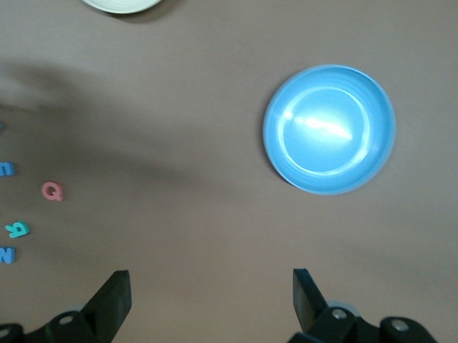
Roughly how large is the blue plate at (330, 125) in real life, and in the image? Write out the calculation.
Actual span ≈ 20.0 cm
Edge pixels: (263, 129), (395, 129)
Apparent span = 395 - 263 = 132 px
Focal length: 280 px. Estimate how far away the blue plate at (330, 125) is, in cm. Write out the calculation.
Distance from the camera = focal length · actual span / apparent span = 280 · 20.0 / 132 = 42.4 cm
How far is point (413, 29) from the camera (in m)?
0.416
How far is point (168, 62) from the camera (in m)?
0.444
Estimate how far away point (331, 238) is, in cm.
48.1
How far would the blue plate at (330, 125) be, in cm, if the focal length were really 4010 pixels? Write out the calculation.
Distance from the camera = focal length · actual span / apparent span = 4010 · 20.0 / 132 = 607.6 cm
